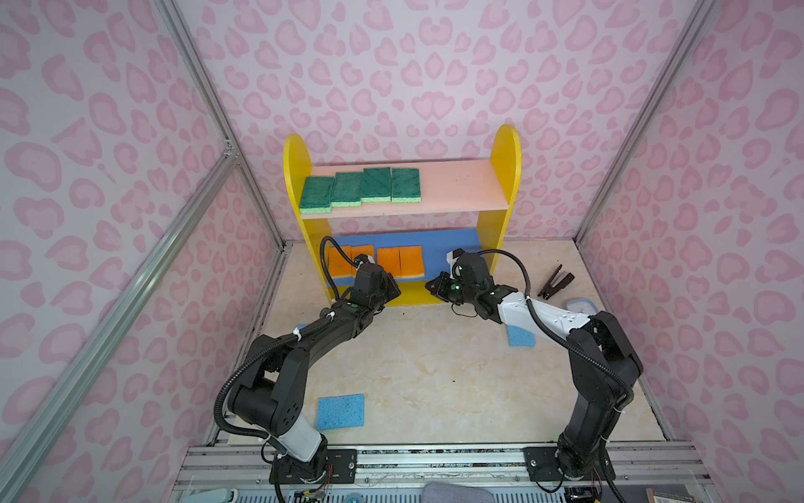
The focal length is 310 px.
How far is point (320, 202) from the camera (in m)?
0.718
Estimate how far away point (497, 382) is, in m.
0.879
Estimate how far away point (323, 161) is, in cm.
101.0
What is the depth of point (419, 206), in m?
0.746
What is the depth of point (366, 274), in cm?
69.9
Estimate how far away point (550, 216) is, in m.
1.190
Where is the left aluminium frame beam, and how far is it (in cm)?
(212, 183), 82.6 cm
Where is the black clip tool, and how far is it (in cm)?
(549, 289), 105.0 cm
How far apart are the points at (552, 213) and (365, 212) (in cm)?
77.8
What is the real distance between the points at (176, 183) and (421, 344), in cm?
76.6
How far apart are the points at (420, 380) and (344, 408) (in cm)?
21.6
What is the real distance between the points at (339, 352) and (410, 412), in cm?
27.4
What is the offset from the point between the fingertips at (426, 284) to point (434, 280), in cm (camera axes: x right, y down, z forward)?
2.2, -1.3, -3.3
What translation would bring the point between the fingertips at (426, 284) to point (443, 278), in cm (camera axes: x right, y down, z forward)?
3.9, -2.1, -10.2
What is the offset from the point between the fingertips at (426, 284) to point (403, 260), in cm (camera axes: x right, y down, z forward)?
-6.7, -7.2, 5.7
